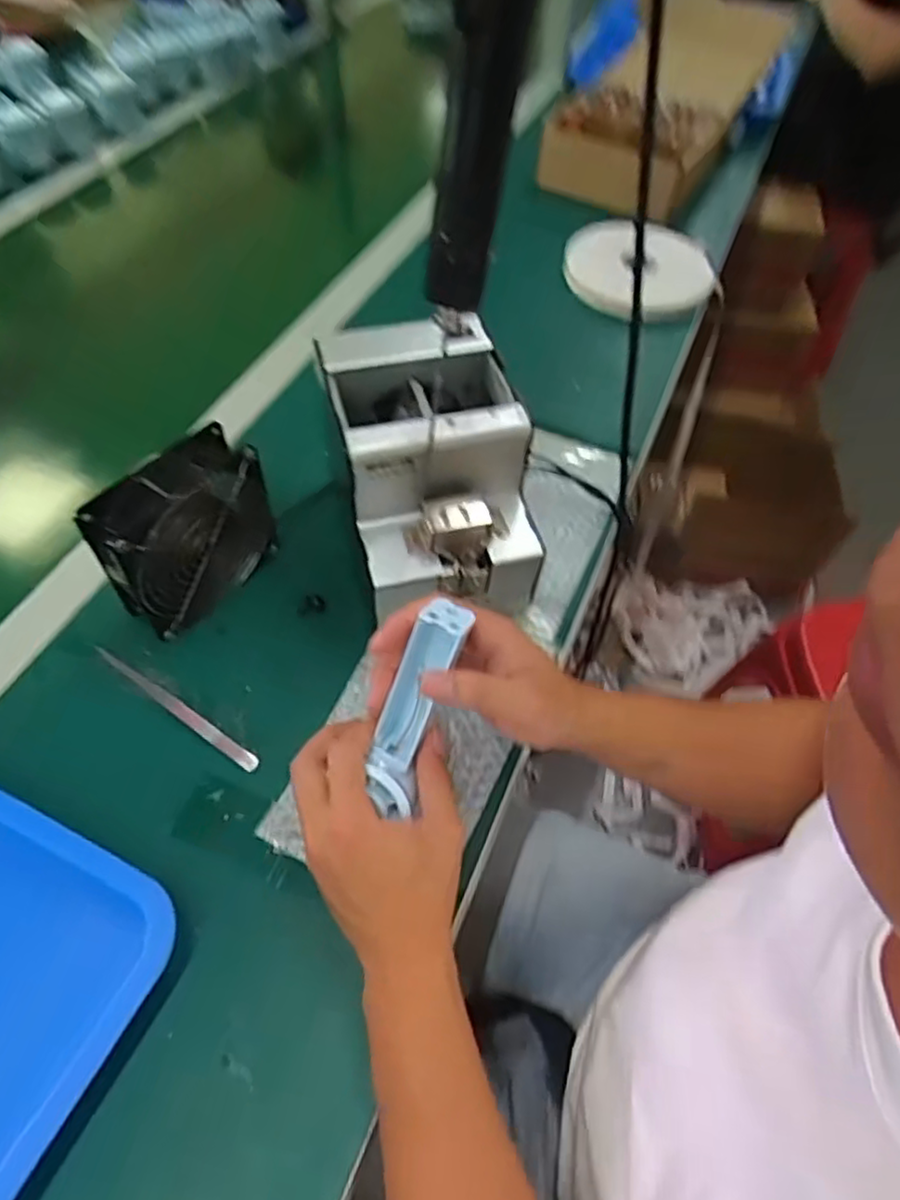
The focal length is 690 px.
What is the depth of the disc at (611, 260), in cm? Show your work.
Edges: (562, 262), (717, 283)
Actual size parallel to the image plane ~ 18.2 cm
Size in pixels = sqrt((717 - 562)**2 + (283 - 262)**2) = 156 px
Depth = focal length * actual size / size in pixels = 690 * 18.2 / 156 = 80.5 cm
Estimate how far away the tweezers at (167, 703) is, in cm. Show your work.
Edges: (97, 648), (256, 769)
Actual size parallel to the image plane ~ 13.8 cm
Size in pixels = sqrt((256 - 97)**2 + (769 - 648)**2) = 200 px
Depth = focal length * actual size / size in pixels = 690 * 13.8 / 200 = 47.6 cm
